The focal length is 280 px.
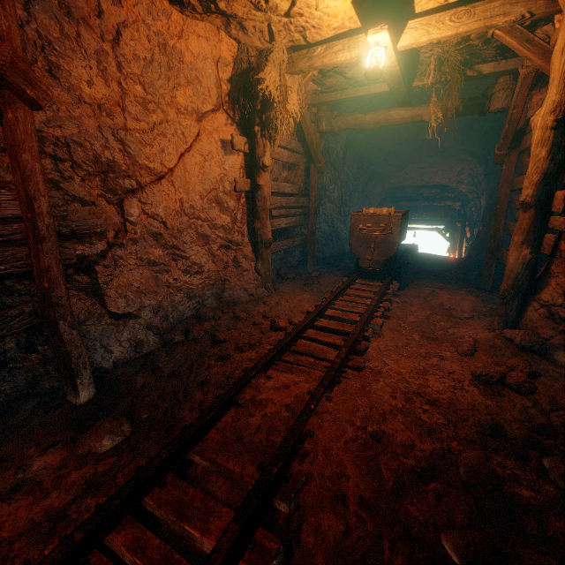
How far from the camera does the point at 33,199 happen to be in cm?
235

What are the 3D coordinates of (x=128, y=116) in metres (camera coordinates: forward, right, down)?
(3.50, -1.91, -2.05)

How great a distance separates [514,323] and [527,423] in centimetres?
183

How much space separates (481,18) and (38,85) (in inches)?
197

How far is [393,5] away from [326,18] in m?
0.91

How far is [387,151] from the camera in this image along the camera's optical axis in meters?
11.5

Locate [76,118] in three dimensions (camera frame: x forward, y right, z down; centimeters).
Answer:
(304, -221, -176)

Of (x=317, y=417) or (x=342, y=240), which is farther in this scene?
(x=342, y=240)

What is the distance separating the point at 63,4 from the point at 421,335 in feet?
18.8

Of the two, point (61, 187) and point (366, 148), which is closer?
point (61, 187)

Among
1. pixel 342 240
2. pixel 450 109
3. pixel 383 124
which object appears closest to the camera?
pixel 450 109

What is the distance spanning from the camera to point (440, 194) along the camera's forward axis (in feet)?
46.1

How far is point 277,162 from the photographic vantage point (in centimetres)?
656

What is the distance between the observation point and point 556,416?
97.0 inches

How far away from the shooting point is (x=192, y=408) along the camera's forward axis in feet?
8.84

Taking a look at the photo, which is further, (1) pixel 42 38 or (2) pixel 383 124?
(2) pixel 383 124

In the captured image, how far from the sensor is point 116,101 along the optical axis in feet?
11.1

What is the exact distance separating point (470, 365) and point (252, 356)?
2594mm

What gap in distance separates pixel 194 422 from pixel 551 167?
186 inches

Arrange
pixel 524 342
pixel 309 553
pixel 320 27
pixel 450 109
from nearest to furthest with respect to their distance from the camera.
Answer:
pixel 309 553, pixel 524 342, pixel 320 27, pixel 450 109

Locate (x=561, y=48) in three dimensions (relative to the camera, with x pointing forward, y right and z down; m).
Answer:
(3.11, 3.07, -2.58)

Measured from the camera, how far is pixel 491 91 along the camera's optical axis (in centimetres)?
540

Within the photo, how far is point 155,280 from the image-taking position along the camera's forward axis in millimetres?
4285
